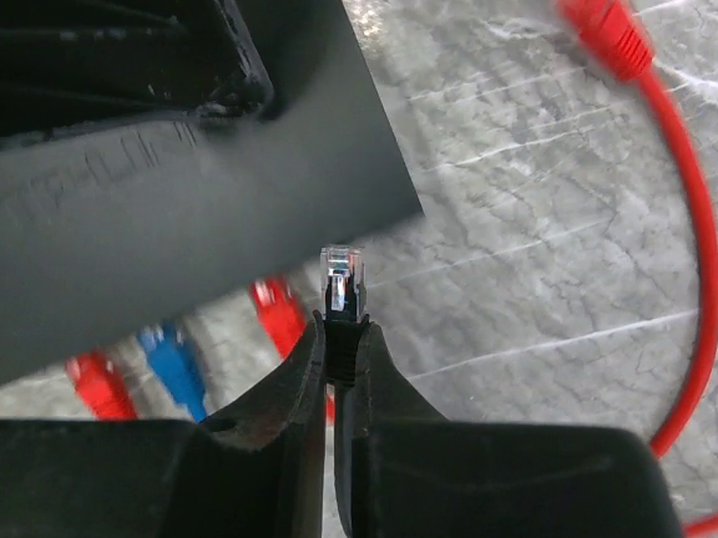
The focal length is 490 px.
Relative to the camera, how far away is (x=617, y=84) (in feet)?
0.515

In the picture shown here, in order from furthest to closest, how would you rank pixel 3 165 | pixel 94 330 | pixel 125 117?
pixel 94 330, pixel 3 165, pixel 125 117

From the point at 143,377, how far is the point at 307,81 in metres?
0.127

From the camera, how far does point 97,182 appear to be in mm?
144

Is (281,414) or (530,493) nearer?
(530,493)

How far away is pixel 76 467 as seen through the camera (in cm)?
3.2

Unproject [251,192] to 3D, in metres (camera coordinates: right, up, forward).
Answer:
(-0.033, 0.024, 0.152)

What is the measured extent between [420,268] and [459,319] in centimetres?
2.5

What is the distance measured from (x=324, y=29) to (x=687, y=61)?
115 millimetres

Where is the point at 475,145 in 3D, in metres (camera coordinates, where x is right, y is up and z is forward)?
(0.039, 0.041, 0.163)

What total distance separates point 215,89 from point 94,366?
11.5 cm

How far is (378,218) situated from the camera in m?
0.160

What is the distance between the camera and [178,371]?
0.572ft

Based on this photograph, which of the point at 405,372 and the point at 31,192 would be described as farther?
the point at 405,372

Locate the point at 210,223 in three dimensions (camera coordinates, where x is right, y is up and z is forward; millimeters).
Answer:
(-46, 14, 152)

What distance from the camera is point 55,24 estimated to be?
0.078m

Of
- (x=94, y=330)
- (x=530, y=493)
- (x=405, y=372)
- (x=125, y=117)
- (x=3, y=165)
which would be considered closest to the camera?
(x=530, y=493)

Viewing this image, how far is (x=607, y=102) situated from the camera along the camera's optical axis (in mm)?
159

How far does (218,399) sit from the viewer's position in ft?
0.631

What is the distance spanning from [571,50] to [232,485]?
16.2 cm

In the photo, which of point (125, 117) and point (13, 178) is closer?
point (125, 117)

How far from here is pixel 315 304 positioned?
0.181 m
